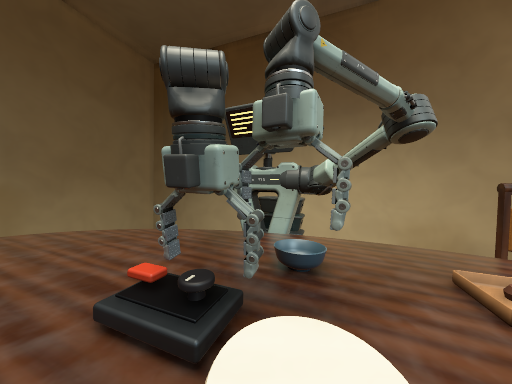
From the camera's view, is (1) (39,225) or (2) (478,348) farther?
(1) (39,225)

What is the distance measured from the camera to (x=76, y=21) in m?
2.336

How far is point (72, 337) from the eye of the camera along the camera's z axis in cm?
21.3

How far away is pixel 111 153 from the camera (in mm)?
2747

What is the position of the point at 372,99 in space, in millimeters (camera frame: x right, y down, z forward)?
(206, -163, 344)

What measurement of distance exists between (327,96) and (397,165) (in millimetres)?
1115

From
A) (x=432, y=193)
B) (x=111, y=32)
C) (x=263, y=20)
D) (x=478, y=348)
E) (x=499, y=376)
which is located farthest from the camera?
(x=111, y=32)

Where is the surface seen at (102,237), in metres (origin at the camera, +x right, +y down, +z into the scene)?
(-0.492, 0.146, 0.625)

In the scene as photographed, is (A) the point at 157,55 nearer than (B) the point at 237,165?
No

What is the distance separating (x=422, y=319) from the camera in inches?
9.98

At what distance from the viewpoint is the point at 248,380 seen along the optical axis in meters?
0.137

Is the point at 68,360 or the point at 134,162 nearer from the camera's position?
the point at 68,360

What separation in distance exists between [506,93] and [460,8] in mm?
934

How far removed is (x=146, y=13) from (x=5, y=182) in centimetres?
237.5

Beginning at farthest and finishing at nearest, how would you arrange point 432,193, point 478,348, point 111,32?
point 111,32, point 432,193, point 478,348

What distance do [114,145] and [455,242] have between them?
4.250m

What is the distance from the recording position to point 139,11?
2.327 m

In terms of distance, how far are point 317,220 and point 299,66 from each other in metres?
2.349

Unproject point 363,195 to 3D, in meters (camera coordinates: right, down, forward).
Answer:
(1.226, 0.040, 2.225)

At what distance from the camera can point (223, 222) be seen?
2906 mm

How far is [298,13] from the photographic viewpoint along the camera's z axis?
0.723 feet

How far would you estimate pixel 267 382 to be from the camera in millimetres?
136

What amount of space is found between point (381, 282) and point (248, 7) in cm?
298.8
